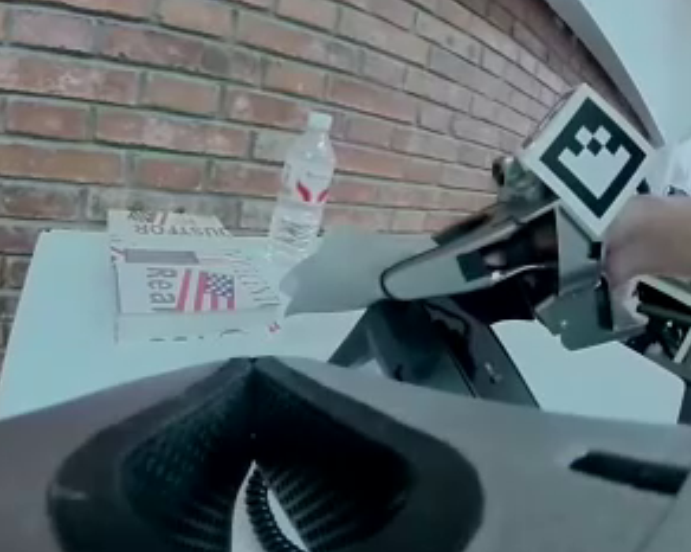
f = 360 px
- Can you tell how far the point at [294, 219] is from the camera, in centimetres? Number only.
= 49.5
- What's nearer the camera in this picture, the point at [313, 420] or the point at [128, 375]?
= point at [313, 420]
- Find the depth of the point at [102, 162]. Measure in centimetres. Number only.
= 39.5
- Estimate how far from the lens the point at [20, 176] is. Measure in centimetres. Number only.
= 33.2
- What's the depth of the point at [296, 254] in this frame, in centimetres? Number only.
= 52.9
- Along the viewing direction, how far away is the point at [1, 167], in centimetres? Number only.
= 31.0
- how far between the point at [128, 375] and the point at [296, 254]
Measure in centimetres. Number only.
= 31.1
